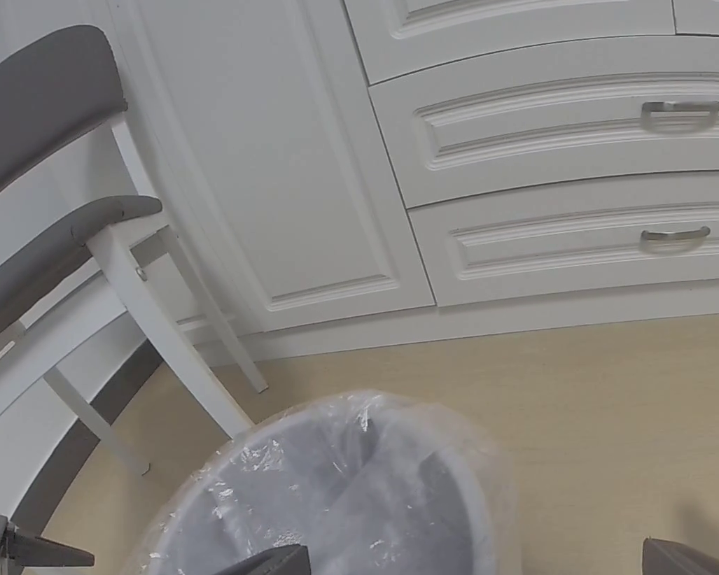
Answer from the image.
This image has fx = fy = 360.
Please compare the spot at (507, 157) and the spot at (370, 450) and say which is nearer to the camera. The spot at (370, 450).
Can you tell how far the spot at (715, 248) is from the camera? 38.9 cm.
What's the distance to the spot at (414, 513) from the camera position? 17.5 cm.
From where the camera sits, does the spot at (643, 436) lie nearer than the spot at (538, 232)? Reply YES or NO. YES.
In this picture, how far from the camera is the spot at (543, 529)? 29.9 cm.
